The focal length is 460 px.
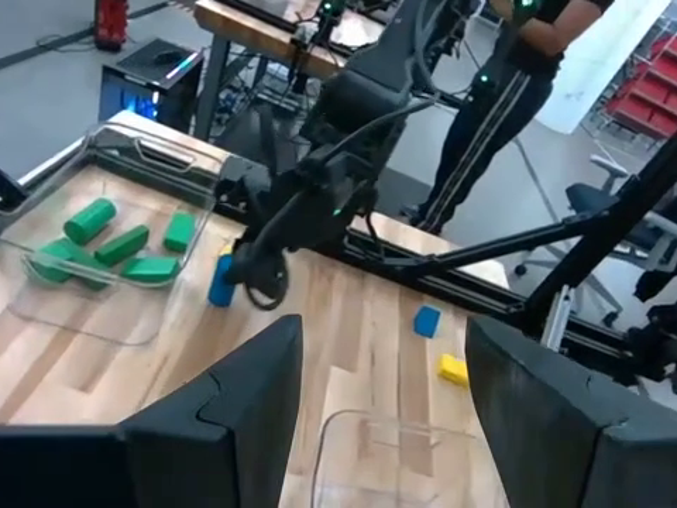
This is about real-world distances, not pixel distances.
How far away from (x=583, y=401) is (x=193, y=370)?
0.47 meters

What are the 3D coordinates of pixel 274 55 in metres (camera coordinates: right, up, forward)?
(-0.223, 0.687, 1.592)

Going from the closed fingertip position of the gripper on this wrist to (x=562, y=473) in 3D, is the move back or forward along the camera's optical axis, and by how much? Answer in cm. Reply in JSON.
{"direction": "back", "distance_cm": 4.2}

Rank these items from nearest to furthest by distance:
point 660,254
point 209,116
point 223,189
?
point 223,189, point 209,116, point 660,254

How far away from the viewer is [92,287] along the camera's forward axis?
509 millimetres

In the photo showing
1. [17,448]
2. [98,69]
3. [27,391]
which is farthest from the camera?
[98,69]

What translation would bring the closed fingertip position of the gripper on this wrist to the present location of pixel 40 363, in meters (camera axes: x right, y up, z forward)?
(-0.292, -0.083, 0.320)

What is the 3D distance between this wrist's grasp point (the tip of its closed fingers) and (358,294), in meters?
0.57

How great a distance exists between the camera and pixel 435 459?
0.51 metres

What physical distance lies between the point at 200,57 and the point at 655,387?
6.565 feet

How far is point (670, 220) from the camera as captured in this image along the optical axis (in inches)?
96.18

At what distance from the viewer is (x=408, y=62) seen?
0.43 meters

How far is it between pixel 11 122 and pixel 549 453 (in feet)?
8.59

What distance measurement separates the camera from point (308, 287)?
0.65m

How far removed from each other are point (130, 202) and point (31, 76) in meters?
2.39

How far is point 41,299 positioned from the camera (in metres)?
0.48

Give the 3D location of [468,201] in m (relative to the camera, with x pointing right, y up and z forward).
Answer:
(0.918, 0.372, 3.204)

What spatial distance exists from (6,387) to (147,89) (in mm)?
1477

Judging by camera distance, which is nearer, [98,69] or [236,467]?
[236,467]

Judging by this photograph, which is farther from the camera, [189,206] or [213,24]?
[213,24]

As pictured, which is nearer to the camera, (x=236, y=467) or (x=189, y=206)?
(x=236, y=467)

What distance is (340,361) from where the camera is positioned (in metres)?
0.57

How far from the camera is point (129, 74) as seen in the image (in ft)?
5.38

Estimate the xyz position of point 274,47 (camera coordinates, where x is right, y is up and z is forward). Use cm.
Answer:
(-22.0, 71.0, 157.6)

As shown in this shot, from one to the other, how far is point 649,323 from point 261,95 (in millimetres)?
2200

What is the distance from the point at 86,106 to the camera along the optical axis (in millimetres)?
2418

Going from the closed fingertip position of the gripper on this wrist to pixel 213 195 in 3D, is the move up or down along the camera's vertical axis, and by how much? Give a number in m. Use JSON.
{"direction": "up", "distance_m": 0.107}
